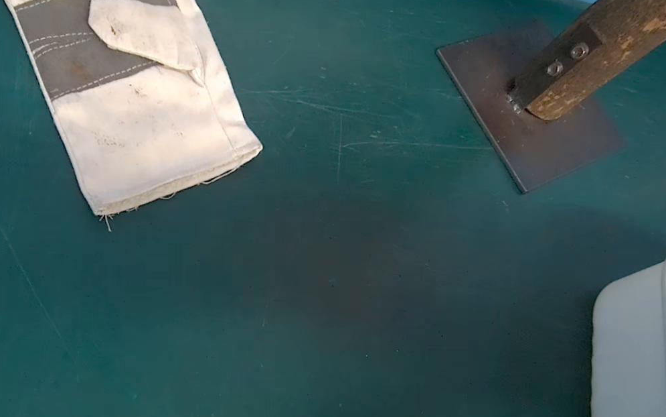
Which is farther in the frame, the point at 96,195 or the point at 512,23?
the point at 512,23

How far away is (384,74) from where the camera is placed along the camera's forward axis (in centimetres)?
39.4

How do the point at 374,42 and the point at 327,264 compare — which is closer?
the point at 327,264

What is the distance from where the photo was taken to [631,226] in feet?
1.473

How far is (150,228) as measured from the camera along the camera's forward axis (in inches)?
10.49

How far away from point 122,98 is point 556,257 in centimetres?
34.7

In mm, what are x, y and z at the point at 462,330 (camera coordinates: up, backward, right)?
(-80, -341, 84)

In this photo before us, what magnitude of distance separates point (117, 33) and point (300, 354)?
0.240m

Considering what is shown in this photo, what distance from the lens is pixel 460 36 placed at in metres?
0.448

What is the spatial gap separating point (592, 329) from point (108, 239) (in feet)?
1.174

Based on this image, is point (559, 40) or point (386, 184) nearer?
point (386, 184)

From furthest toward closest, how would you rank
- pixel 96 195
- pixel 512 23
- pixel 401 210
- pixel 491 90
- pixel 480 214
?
pixel 512 23 → pixel 491 90 → pixel 480 214 → pixel 401 210 → pixel 96 195

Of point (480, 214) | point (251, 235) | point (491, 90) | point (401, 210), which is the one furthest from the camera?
point (491, 90)

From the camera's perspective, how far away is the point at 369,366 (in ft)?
0.988

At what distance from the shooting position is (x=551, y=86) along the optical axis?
1.358 feet

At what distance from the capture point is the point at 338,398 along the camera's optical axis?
0.935 ft

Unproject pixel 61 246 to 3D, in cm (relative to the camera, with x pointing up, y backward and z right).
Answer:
(-2.1, -24.0, -16.2)

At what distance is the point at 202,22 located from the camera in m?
0.328

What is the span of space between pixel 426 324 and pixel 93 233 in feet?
0.748

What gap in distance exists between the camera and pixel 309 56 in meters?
0.368

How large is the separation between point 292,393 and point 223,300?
67mm

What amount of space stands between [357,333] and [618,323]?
194 millimetres

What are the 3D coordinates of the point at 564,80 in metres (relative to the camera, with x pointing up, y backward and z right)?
(0.093, -0.408, 0.172)
